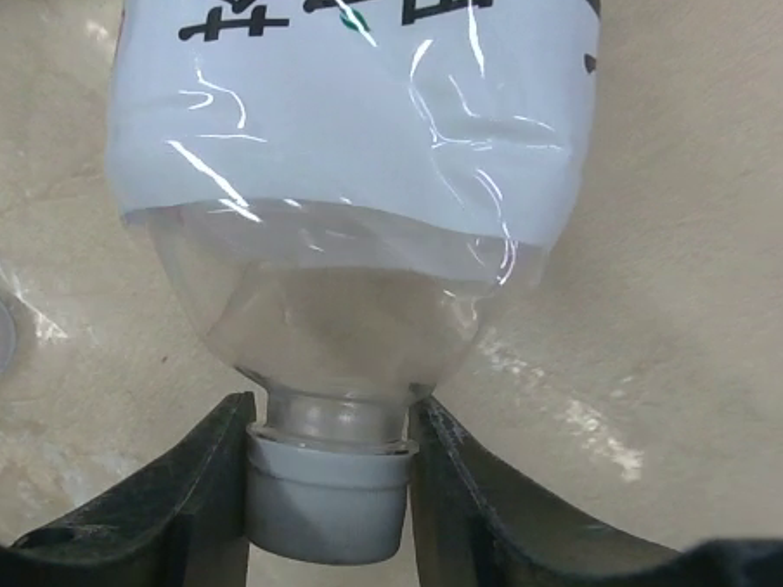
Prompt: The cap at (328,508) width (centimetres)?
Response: 1.9 cm

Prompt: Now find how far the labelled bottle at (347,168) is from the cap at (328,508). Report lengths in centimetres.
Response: 5.5 cm

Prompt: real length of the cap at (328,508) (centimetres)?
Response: 2.8 cm

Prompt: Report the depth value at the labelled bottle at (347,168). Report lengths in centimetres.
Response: 9.8 cm

